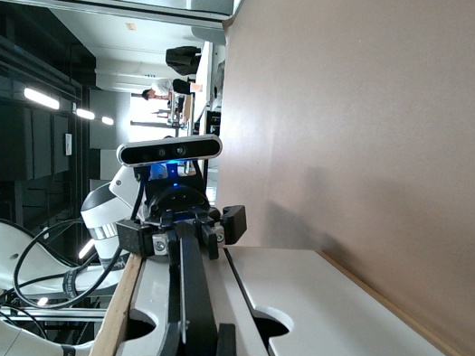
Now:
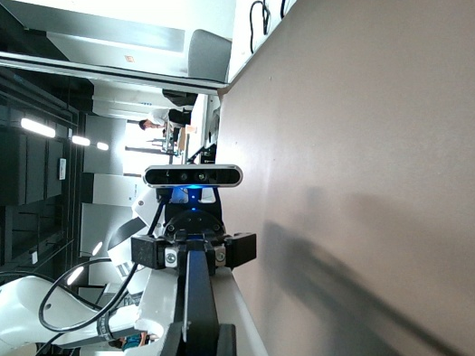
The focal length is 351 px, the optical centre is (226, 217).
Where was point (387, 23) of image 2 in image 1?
out of view
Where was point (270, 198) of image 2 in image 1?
[281, 91]
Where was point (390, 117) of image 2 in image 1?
out of view
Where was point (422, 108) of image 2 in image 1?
out of view
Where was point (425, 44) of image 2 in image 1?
out of view
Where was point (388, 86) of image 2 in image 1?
out of view
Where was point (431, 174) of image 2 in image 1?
out of view
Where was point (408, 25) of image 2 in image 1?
out of view
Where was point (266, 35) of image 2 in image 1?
out of view
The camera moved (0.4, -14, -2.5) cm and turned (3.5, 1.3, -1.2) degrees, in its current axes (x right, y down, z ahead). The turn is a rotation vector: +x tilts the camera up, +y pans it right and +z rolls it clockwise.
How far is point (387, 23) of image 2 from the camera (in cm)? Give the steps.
In image 1: out of view, so can't triangulate
Estimated depth ≈ 31.1 cm
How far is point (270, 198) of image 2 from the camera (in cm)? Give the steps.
In image 1: (281, 91)
Lens distortion: small
Without the rotation = (281, 91) rotated by (-3.5, -1.3, 1.2) degrees = (274, 116)
Parallax in y = 116 − 198 = -82 px
Pixels from centre = 116 − 217 = -101 px
Depth = (focal length × move down − pixels from centre × move ahead) / parallax = (351 × (-14) − (-101) × (-2.5)) / (-82) = (-4914 − 252.5) / (-82) = -5166.5 / (-82) = 63.0 cm
